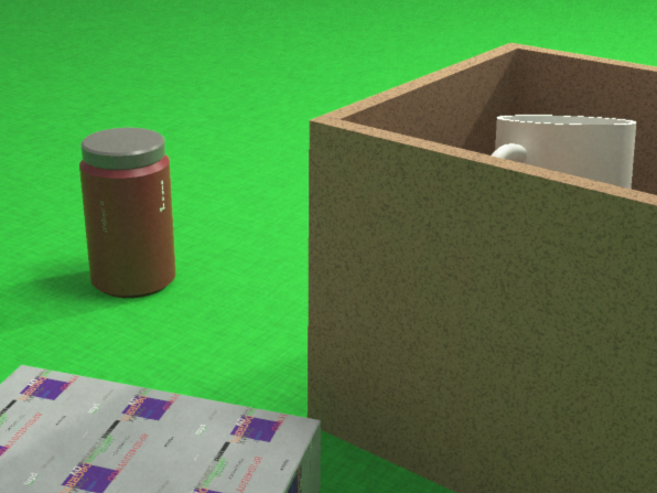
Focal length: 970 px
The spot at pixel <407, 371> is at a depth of 60.6 cm.
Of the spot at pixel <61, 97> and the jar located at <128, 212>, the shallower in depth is the jar located at <128, 212>.
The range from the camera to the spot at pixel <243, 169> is 113.4 cm.
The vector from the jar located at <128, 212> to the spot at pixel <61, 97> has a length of 65.2 cm.
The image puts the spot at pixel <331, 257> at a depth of 61.4 cm.
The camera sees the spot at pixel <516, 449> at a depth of 57.5 cm.
